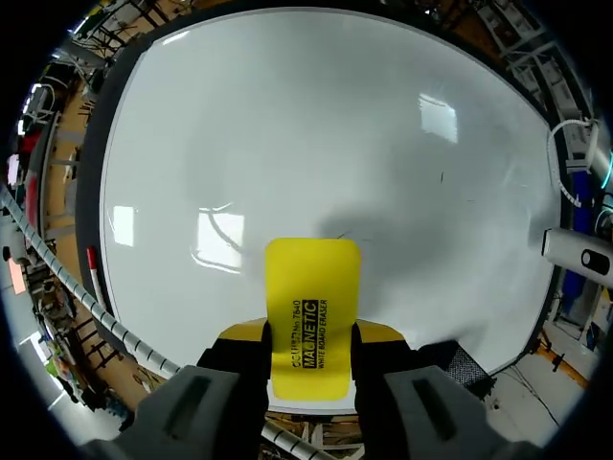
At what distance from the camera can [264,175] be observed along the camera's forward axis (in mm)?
173

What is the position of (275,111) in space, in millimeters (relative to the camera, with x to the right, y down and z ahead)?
(-34, -117, 165)

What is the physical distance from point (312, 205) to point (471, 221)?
0.183 meters

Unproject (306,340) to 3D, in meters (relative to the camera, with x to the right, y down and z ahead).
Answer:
(-0.003, 0.054, 0.094)

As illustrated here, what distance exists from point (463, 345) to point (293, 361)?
275 millimetres

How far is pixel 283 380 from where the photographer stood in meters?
0.093

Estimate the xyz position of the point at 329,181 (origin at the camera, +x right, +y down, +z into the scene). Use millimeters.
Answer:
(16, -47, 174)

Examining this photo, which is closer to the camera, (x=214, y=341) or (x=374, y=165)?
(x=374, y=165)

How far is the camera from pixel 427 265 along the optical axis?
7.26 inches

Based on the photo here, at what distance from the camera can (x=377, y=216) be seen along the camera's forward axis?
0.178 meters

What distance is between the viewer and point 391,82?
6.24 inches

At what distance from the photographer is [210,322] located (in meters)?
0.193

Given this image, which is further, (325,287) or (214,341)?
(214,341)

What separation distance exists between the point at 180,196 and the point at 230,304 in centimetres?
12.3

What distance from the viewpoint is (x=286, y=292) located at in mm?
94

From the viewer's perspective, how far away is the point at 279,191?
0.175 meters

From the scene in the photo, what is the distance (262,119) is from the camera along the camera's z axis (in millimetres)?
166

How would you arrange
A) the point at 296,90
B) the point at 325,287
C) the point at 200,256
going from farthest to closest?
the point at 200,256 → the point at 296,90 → the point at 325,287

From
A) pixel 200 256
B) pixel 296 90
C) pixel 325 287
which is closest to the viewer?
pixel 325 287

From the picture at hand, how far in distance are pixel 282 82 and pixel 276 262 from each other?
0.179 m

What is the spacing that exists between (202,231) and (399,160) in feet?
0.669

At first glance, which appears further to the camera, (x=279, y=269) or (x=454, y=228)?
(x=454, y=228)

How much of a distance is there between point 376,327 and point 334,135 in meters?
0.158
